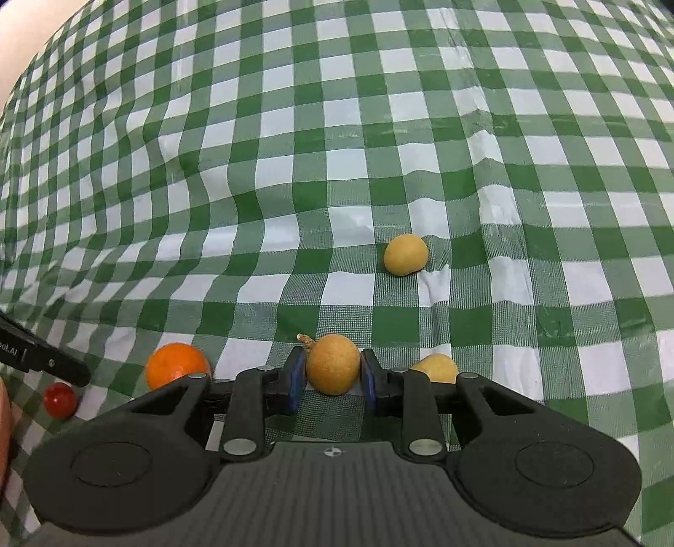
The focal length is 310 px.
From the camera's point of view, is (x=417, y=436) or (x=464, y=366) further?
(x=464, y=366)

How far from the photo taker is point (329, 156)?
252 millimetres

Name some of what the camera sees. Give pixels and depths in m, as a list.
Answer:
- checked bench (346, 177): 0.246 m

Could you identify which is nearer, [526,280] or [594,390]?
[594,390]

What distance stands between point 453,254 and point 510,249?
0.040 meters

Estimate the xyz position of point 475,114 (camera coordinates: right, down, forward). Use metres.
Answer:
(0.123, -0.145, 0.226)

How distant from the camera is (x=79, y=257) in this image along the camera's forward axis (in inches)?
12.29

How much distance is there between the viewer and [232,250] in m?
0.261

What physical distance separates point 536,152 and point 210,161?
0.292 m

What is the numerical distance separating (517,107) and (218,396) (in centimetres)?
30.0

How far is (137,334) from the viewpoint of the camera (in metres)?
0.212

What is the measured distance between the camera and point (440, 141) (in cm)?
23.5

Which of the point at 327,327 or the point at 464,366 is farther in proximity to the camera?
the point at 327,327

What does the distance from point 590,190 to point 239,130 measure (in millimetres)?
313

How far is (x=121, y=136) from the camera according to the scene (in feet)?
0.987

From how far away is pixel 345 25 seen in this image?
0.253 metres

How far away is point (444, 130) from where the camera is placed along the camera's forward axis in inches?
9.26

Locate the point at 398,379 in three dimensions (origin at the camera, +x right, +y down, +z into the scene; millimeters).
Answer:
(22, 33, 101)
